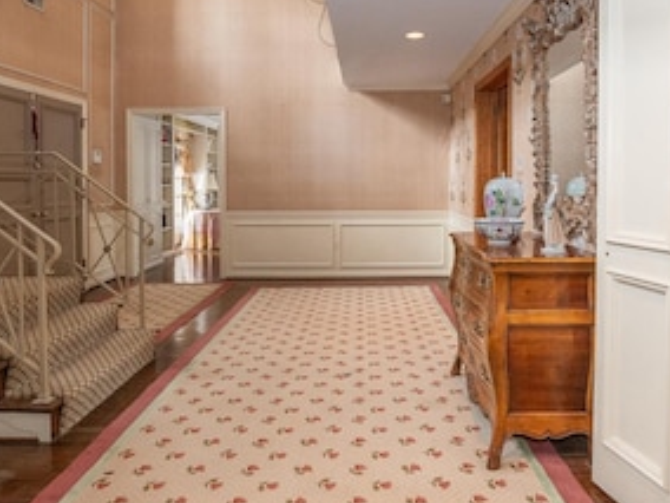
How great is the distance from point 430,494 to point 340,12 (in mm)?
3289

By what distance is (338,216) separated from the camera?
732 centimetres

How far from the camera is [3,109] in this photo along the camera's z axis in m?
5.04

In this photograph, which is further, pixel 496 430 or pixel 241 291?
pixel 241 291

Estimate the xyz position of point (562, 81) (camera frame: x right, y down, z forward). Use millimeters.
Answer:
(1326, -989, 3114)

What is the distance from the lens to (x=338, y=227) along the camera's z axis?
7.33 metres

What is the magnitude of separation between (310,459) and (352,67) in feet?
14.5

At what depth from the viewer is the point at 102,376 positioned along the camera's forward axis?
10.9 ft

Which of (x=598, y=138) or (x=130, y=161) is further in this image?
(x=130, y=161)

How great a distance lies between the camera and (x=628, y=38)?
6.58ft

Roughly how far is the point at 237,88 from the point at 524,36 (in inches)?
170

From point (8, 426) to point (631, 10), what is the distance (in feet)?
10.8

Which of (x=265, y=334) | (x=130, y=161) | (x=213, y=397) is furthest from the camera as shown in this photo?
(x=130, y=161)

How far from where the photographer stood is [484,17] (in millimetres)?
4224

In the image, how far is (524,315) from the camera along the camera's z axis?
2.45 meters

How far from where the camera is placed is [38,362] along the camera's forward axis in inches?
117

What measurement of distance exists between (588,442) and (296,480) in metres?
1.41

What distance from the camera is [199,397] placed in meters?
3.39

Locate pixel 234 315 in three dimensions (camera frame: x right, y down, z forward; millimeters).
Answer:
(-903, 557, 5395)

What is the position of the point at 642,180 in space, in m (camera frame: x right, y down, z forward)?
(1.12, -0.26, 1.98)

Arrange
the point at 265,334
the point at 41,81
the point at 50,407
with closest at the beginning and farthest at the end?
the point at 50,407
the point at 265,334
the point at 41,81

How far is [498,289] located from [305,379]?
1.64 meters

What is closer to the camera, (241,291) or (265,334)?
(265,334)
